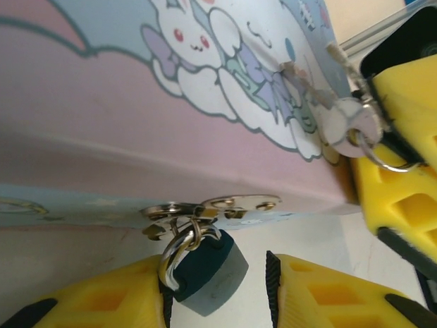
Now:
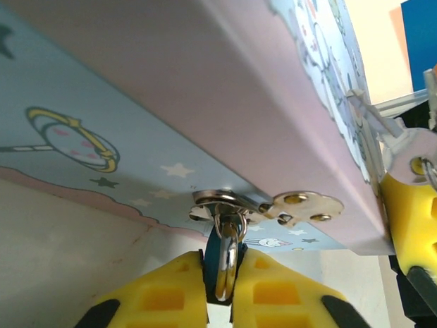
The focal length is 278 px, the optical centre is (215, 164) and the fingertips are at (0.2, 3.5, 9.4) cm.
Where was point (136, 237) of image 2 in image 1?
[121, 237]
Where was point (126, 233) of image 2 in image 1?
[111, 238]
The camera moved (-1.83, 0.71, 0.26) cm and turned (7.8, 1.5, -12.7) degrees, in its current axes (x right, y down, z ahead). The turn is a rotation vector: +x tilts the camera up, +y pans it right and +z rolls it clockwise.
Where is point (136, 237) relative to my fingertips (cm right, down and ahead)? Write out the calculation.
Match in image 1: (121, 237)
Lens distortion: small
Without the rotation = (121, 237) rotated by (-7.8, -1.5, 12.7) degrees = (90, 255)
Shift in x = 90 - 136 = -46 px
Pixels from centre = 90 - 215 = -125 px
Depth = (focal length · move right - pixels from centre · move ahead) / shift = (278 · (-1.83) - (-125) · 0.26) / (-46) = (-508.74 - (-32.5)) / (-46) = -476.24 / (-46) = 10.4 cm
Right of the camera = (x - centre x) · depth / focal length = (136 - 215) · 10.4 / 278 = -3.0 cm
Down from the camera = (y - centre y) · depth / focal length = (237 - 164) · 10.4 / 278 = 2.7 cm
Offset = (right, down, depth) - fingertips = (-3.0, 2.7, 10.4) - (0.2, 3.5, 9.4) = (-3.2, -0.8, 1.0) cm
Between the fingers? maybe
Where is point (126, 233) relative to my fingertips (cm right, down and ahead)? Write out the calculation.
Match in image 1: (111, 238)
Lens distortion: small
Without the rotation = (111, 238) rotated by (-7.8, -1.5, 12.7) degrees = (79, 254)
Shift in x = 79 - 126 = -47 px
Pixels from centre = 79 - 215 = -136 px
Depth = (focal length · move right - pixels from centre · move ahead) / shift = (278 · (-1.83) - (-136) · 0.26) / (-47) = (-508.74 - (-35.36)) / (-47) = -473.38 / (-47) = 10.1 cm
Right of the camera = (x - centre x) · depth / focal length = (126 - 215) · 10.1 / 278 = -3.2 cm
Down from the camera = (y - centre y) · depth / focal length = (233 - 164) · 10.1 / 278 = 2.5 cm
Offset = (right, down, depth) - fingertips = (-3.2, 2.5, 10.1) - (0.2, 3.5, 9.4) = (-3.4, -1.0, 0.7) cm
Between the fingers? maybe
